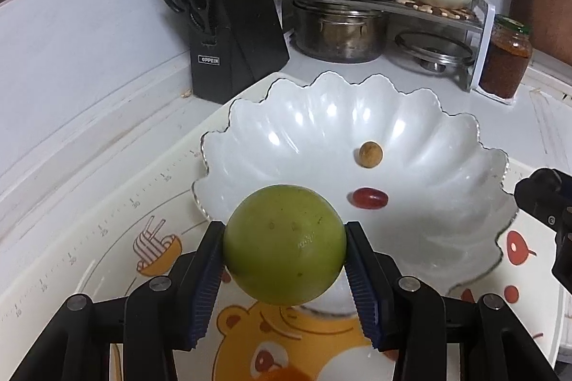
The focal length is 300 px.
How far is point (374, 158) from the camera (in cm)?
30.3
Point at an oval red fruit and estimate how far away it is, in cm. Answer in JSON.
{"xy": [365, 196], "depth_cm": 26.5}
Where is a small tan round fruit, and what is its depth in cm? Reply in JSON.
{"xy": [371, 153], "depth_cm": 30.2}
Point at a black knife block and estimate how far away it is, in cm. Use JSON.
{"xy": [245, 49], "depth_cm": 40.5}
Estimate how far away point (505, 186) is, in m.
0.287
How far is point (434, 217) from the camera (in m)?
0.255
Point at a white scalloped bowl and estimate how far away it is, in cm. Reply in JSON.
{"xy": [448, 209], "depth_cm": 25.6}
